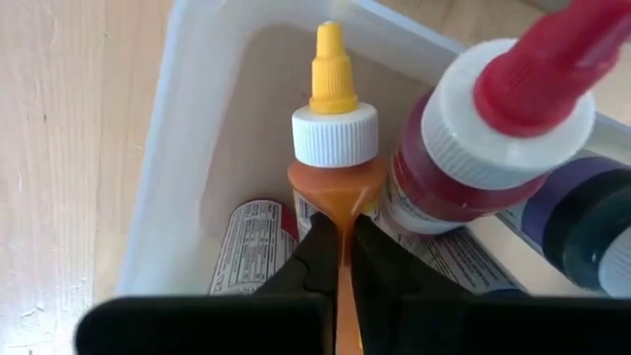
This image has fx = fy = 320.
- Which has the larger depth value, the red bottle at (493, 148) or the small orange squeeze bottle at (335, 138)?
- the small orange squeeze bottle
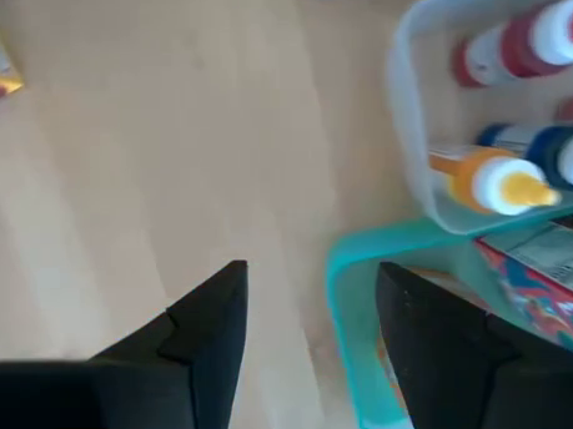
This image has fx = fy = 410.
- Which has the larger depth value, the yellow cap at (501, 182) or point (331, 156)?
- point (331, 156)
